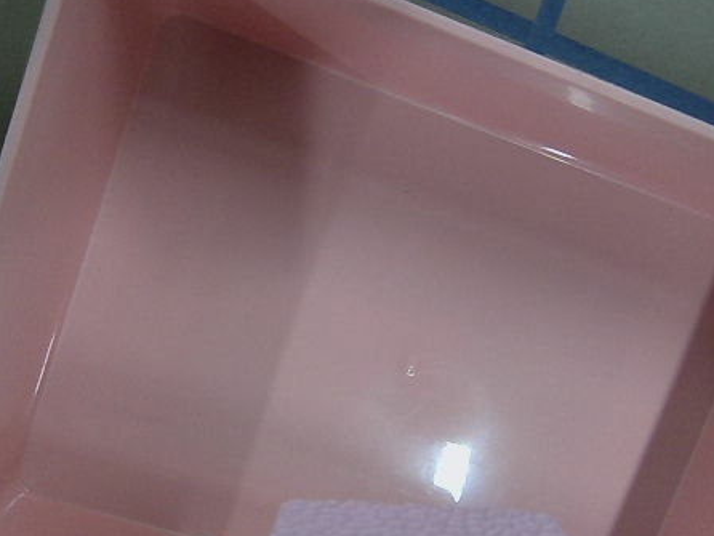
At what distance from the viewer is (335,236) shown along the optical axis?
1.094 feet

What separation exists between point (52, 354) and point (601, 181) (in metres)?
0.26

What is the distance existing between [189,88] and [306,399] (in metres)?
0.15

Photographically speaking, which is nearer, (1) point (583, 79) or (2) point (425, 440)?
(1) point (583, 79)

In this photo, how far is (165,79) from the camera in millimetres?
318

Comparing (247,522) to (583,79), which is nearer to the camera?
(583,79)

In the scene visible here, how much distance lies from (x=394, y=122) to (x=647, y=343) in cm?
16.0

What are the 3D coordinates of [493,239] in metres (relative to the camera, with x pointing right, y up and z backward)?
(0.063, 0.013, -0.341)

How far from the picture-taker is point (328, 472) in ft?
1.14

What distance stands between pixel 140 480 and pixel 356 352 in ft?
0.38

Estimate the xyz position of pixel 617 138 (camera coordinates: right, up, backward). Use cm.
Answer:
(9.7, 4.8, -28.0)

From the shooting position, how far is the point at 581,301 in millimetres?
348

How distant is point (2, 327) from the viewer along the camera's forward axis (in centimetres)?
25.6

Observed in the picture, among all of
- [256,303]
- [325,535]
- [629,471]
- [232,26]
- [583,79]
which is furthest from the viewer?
[629,471]

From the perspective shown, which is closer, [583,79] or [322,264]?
[583,79]

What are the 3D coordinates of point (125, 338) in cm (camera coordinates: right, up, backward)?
(-10.3, -3.1, -32.9)

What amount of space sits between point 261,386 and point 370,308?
61 millimetres

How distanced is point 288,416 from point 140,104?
152 millimetres

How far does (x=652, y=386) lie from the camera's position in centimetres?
35.7

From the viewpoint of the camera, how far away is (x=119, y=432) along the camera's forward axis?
1.096ft

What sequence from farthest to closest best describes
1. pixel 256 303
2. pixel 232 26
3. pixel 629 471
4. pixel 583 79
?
pixel 629 471, pixel 256 303, pixel 232 26, pixel 583 79

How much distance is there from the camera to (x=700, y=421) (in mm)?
363

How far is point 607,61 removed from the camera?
33.9 centimetres
